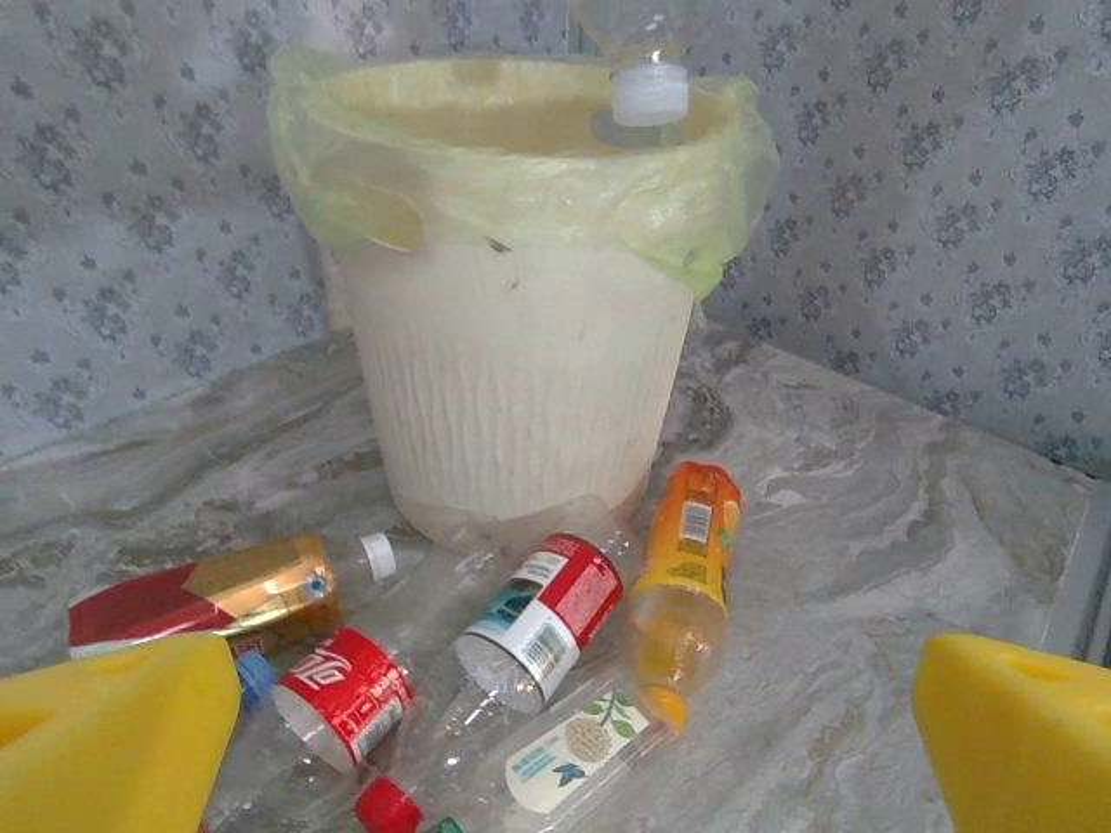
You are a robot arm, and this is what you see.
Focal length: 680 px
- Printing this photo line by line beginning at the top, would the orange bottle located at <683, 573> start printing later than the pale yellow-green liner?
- yes
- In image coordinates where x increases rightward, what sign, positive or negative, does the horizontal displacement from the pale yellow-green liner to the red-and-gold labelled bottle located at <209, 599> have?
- negative
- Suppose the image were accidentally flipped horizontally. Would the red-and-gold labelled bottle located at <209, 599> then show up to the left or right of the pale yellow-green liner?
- right
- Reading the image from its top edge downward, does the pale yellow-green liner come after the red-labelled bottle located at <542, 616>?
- no
